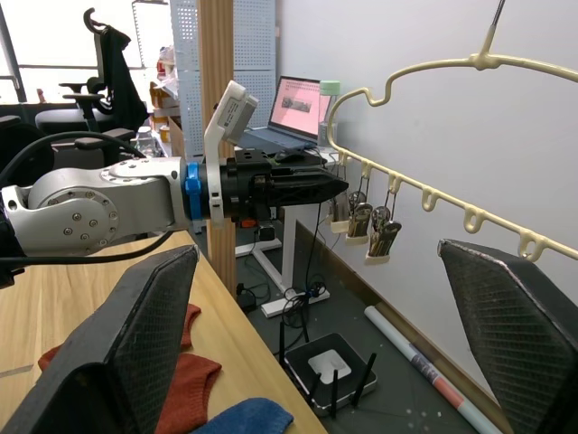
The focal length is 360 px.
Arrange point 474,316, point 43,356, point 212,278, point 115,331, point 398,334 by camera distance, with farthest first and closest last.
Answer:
point 398,334 → point 212,278 → point 43,356 → point 474,316 → point 115,331

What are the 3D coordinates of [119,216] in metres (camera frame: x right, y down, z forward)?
(-0.121, -0.003, 0.255)

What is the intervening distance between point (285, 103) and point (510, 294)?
1.477 m

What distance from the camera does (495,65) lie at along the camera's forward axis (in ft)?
0.543

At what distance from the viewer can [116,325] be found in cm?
6.3

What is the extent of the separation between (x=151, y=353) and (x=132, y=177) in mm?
215

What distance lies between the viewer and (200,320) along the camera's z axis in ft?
1.478

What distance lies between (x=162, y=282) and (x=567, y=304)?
0.266 feet

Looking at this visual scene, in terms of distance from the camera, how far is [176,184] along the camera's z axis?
268 millimetres

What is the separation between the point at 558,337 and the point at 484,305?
22 millimetres

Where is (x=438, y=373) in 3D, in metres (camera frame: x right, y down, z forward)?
(0.524, 0.526, 1.214)

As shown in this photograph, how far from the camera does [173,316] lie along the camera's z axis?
84mm

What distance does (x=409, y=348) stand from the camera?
51.80 inches

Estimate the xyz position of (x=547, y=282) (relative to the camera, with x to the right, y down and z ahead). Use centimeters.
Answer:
(5.3, 1.2, 7.1)

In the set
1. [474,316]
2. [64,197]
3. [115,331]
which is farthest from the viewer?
[64,197]

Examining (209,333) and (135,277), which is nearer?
(135,277)

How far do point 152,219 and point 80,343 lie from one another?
222mm

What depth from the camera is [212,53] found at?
444 mm

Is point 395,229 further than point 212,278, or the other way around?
point 212,278

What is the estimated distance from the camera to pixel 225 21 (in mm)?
430

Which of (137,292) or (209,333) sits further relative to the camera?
(209,333)

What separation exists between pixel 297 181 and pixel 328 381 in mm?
988

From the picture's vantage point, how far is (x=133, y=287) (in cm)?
7.3
